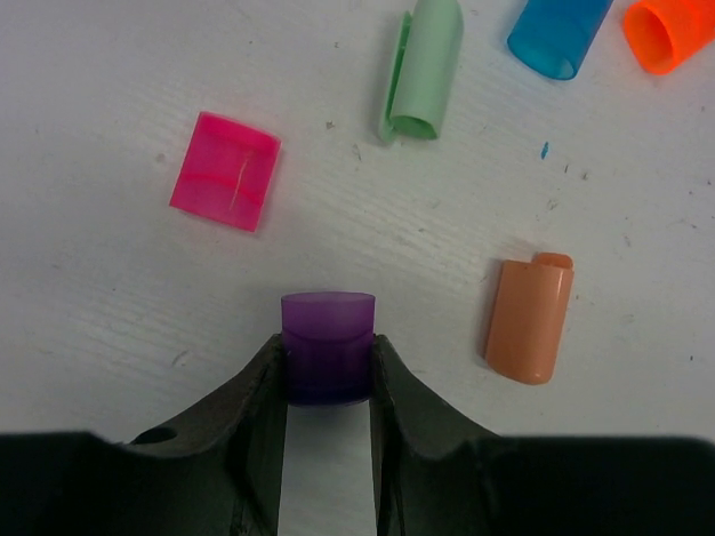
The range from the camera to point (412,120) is 5.3 in.
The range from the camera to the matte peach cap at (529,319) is 5.6 in.
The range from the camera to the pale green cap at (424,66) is 5.2 in.
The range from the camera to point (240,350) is 5.9 in.
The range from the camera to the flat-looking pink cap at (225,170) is 5.3 in.
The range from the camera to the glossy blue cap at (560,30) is 5.7 in.
